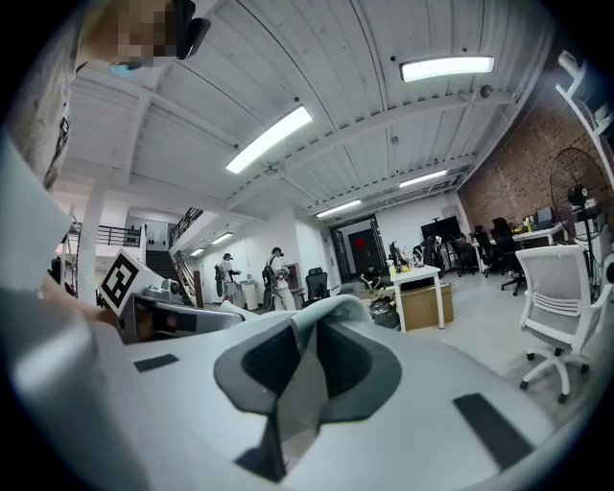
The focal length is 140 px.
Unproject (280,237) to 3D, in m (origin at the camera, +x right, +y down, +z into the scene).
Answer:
(-0.809, -0.200, 3.903)

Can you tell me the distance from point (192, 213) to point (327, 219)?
5249mm

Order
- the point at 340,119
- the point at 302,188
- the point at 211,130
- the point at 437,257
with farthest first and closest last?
the point at 302,188 > the point at 437,257 > the point at 340,119 > the point at 211,130

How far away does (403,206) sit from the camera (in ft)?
14.174

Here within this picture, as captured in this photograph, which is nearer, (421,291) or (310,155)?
(421,291)

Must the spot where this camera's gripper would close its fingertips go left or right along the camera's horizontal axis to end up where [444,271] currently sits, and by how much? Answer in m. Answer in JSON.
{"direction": "right", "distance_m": 2.127}

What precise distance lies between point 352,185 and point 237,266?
4.469 meters

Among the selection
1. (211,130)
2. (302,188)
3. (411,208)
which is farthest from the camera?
(411,208)

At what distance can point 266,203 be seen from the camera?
3.662 meters

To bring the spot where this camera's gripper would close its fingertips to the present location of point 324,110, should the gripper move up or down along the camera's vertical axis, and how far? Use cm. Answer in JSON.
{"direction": "up", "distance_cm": 178.3}

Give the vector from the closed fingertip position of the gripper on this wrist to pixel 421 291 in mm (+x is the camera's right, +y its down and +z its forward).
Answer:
(1458, 553, 1473)

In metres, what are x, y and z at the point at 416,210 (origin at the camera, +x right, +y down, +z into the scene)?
(3.515, -1.131, 4.114)

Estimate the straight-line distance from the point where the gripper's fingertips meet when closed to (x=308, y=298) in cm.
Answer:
342.8

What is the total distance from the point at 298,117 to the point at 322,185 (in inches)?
86.38

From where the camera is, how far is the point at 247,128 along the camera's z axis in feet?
5.029

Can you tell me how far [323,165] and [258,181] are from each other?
1302mm

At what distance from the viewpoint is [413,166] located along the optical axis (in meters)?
2.897

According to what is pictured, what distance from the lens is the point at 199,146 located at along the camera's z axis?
60.30 inches

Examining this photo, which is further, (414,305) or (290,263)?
(290,263)

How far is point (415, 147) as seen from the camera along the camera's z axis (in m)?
2.237

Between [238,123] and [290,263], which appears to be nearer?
[238,123]

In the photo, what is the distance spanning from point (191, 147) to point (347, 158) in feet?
8.646

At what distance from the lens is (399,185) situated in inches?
123.08

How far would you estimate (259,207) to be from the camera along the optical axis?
12.479 feet

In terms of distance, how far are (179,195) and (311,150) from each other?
2.634m

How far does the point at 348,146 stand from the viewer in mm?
2202

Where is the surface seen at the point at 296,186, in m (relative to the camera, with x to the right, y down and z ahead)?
(-0.306, -1.330, 3.176)
